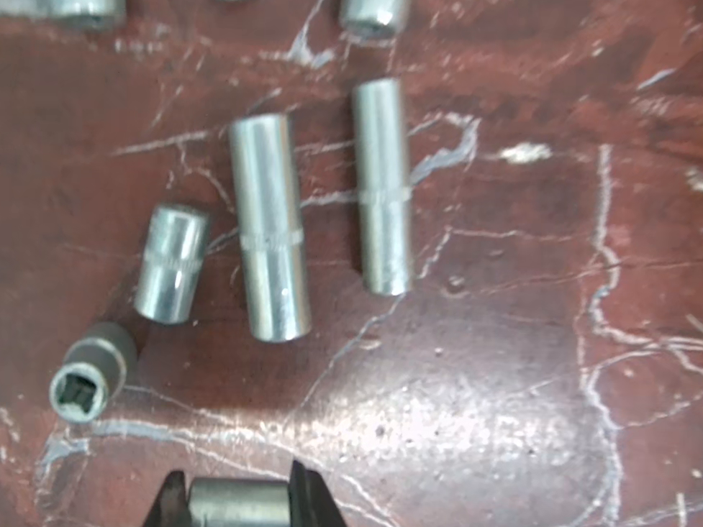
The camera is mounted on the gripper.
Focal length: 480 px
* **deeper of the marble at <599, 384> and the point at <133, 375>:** The marble at <599, 384>
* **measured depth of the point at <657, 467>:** 15.2 cm
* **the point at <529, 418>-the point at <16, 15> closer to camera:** The point at <16, 15>
